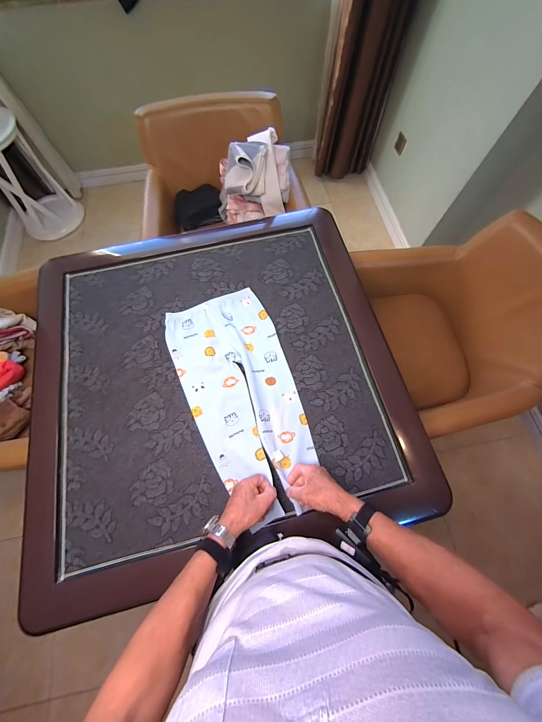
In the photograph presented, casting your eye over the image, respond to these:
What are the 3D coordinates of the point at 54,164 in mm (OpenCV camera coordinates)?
(-1389, -1266, 1658)

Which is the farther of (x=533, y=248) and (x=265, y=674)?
(x=533, y=248)

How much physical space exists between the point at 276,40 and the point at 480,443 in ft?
8.207

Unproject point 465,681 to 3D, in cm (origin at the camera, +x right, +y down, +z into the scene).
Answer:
(14.0, 23.2, 18.6)

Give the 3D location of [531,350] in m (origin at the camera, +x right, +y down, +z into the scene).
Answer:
(0.763, -0.032, 0.757)

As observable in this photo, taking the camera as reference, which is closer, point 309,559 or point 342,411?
point 309,559

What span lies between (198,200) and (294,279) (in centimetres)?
81.5

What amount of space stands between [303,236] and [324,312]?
11.01 inches

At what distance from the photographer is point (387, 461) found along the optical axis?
61.0 centimetres

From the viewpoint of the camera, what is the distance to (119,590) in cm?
60.9

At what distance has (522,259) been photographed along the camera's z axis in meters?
0.741

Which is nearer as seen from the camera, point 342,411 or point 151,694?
point 151,694

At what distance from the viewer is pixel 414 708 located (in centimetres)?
17.0

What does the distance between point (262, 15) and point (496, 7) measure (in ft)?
3.748

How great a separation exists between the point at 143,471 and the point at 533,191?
1.973m

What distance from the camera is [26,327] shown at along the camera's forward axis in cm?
101.1

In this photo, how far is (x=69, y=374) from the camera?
2.273 ft

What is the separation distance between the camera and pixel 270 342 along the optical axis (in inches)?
28.19

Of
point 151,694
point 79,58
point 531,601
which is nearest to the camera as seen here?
point 151,694

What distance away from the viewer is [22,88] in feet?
4.676

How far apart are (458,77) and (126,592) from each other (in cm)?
227.0

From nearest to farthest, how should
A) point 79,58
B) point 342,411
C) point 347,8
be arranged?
1. point 342,411
2. point 347,8
3. point 79,58

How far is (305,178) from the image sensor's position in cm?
205.5
